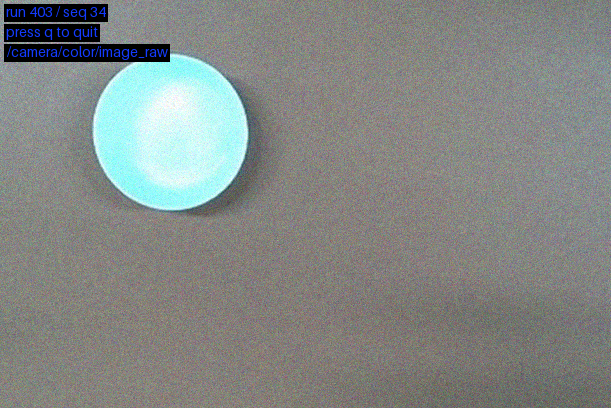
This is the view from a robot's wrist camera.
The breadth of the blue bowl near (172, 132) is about 5 inches.
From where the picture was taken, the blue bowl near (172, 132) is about 22 inches away.
